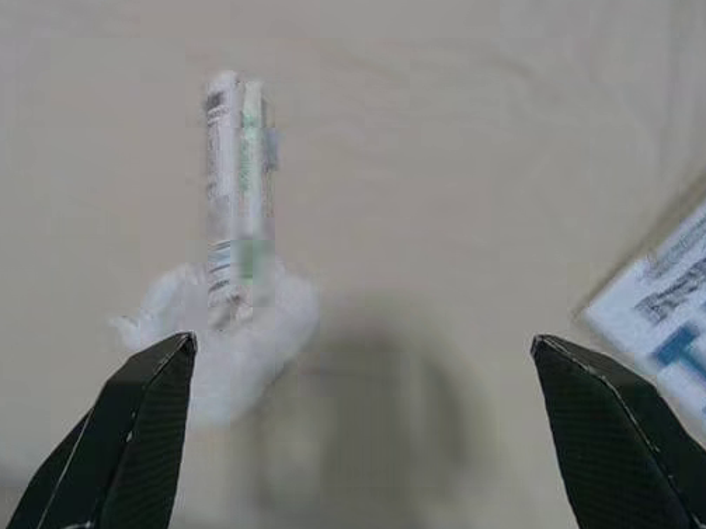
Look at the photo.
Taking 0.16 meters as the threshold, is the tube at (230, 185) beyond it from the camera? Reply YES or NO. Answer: YES.
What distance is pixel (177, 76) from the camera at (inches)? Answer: Maybe 15.3 inches.
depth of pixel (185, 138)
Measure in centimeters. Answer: About 36.7 centimeters.
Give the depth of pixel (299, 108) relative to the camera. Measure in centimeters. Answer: The depth is 37.5 centimeters.
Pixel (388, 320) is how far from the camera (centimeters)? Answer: Its depth is about 31.2 centimeters.
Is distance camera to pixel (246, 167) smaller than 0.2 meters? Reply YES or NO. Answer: NO.
